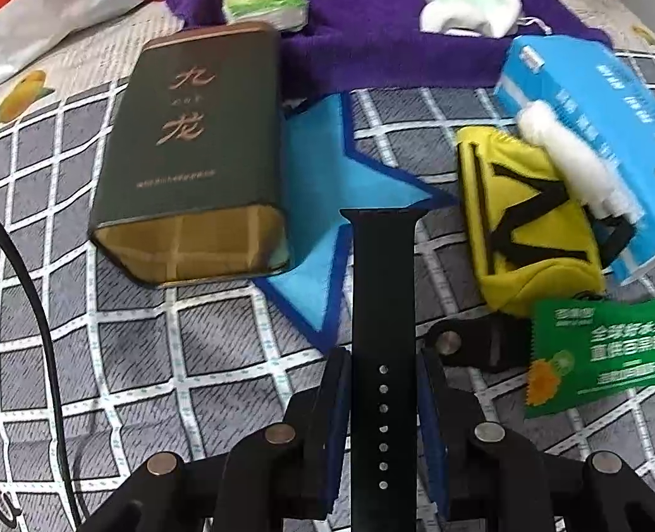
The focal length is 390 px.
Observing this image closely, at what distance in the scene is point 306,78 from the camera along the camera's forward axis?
216 mm

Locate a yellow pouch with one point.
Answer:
[528, 233]

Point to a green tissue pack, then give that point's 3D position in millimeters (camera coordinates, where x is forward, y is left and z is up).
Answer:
[265, 2], at (219, 48, 178)

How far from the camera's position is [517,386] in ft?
0.509

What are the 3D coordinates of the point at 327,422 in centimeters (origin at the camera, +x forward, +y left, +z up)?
(8.4, 0.1, -3.6)

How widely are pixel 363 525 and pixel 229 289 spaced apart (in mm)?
117

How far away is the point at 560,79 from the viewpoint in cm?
17.1

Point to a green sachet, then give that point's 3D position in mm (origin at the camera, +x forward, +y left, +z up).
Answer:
(610, 353), at (146, -133, -43)

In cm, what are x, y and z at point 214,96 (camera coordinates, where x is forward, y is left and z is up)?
(14.8, 5.0, 7.0)

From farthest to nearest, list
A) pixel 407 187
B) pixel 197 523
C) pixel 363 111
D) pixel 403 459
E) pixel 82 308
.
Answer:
pixel 363 111 > pixel 407 187 > pixel 82 308 > pixel 403 459 > pixel 197 523

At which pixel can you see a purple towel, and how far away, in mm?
(389, 6), 276 mm

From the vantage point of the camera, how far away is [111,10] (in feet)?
0.914

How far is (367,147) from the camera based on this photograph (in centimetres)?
21.1

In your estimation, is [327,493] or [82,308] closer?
[327,493]

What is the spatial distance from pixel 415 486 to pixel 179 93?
0.571 ft

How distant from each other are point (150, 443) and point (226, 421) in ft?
0.120

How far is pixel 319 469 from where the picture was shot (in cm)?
7.1

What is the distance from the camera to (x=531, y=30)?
0.855ft

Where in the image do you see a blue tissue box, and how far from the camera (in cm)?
[616, 145], 15.0 cm

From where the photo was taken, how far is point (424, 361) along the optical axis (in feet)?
0.362

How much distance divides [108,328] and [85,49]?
0.292 meters

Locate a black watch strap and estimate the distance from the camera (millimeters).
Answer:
(385, 277), 127 millimeters

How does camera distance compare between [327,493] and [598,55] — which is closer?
[327,493]
